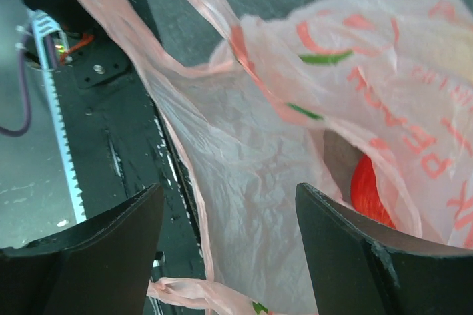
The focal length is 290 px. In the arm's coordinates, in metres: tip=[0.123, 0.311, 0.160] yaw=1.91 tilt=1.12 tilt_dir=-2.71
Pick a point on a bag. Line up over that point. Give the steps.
Bag: at (379, 74)
Spot straight below the gripper: (252, 203)
Gap right in the picture ≈ 0.092 m
Gap up in the picture ≈ 0.078 m
Picture right, in the arm's axes = (cos(yaw), sin(yaw)) = (cos(1.91), sin(1.91)) = (-0.333, 0.943)
Picture up, in the arm's axes = (-sin(yaw), cos(yaw)) = (-0.943, -0.333)
Move = gap right × picture right + gap up × picture up = 0.092 × (-0.333, 0.943) + 0.078 × (-0.943, -0.333) = (-0.104, 0.061) m
New position = tip + move = (0.123, 0.311) + (-0.104, 0.061) = (0.019, 0.372) m
Distance to move = √((-0.104)² + 0.061²) = 0.121 m
Already lined up (within 0.02 m)? 0.121 ≥ 0.02, so no
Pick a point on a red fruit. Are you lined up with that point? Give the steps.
Red fruit: at (365, 202)
Spot straight below the gripper: (252, 203)
Gap right in the picture ≈ 0.092 m
Gap up in the picture ≈ -0.001 m
Picture right, in the arm's axes = (cos(yaw), sin(yaw)) = (cos(1.91), sin(1.91)) = (-0.333, 0.943)
Picture up, in the arm's axes = (-sin(yaw), cos(yaw)) = (-0.943, -0.333)
Move = gap right × picture right + gap up × picture up = 0.092 × (-0.333, 0.943) + (-0.001) × (-0.943, -0.333) = (-0.030, 0.087) m
New position = tip + move = (0.123, 0.311) + (-0.030, 0.087) = (0.093, 0.398) m
Distance to move = √((-0.030)² + 0.087²) = 0.092 m
Lined up (within 0.02 m)? 0.092 ≥ 0.02, so no
